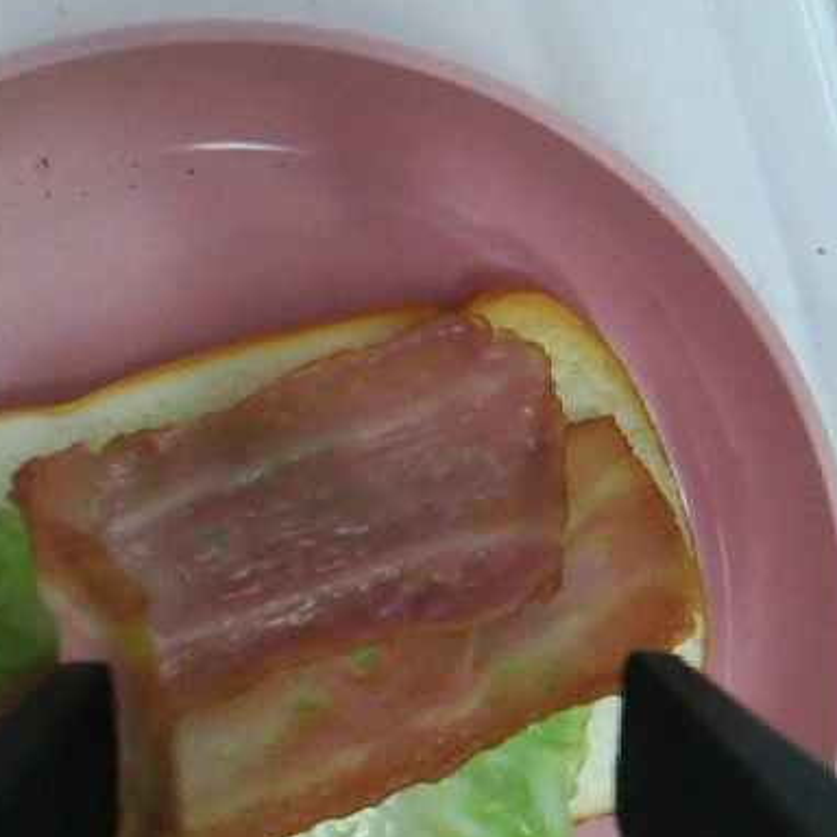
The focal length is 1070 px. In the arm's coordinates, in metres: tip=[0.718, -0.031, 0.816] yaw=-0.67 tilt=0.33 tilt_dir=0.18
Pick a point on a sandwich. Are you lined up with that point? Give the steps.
Sandwich: pixel (365, 554)
Where the gripper would land: (290, 619)
Error right in the picture ~ 0.012 m
Error up in the picture ~ 0.009 m
Picture right, in the arm's axes = (cos(yaw), sin(yaw)) = (cos(-0.67), sin(-0.67)) = (0.784, -0.621)
Picture up, in the arm's axes = (-sin(yaw), cos(yaw)) = (0.621, 0.784)
Move = error right * picture right + error up * picture up = 0.012 * (0.784, -0.621) + 0.009 * (0.621, 0.784) = (0.015, 0.000) m
New position = tip + move = (0.718, -0.031) + (0.015, 0.000) = (0.733, -0.031) m
Distance to move = sqrt(0.015**2 + 0.000**2) = 0.015 m
Lined up (within 0.02 m)? 0.015 < 0.02, so yes
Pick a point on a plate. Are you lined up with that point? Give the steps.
Plate: pixel (86, 210)
Where the gripper would land: (290, 619)
Error right in the picture ~ -0.030 m
Error up in the picture ~ 0.063 m
Picture right, in the arm's axes = (cos(yaw), sin(yaw)) = (cos(-0.67), sin(-0.67)) = (0.784, -0.621)
Picture up, in the arm's axes = (-sin(yaw), cos(yaw)) = (0.621, 0.784)
Move = error right * picture right + error up * picture up = -0.030 * (0.784, -0.621) + 0.063 * (0.621, 0.784) = (0.016, 0.068) m
New position = tip + move = (0.718, -0.031) + (0.016, 0.068) = (0.734, 0.037) m
Distance to move = sqrt(0.016**2 + 0.068**2) = 0.070 m
Lined up (within 0.02 m)? 0.070 >= 0.02, so no
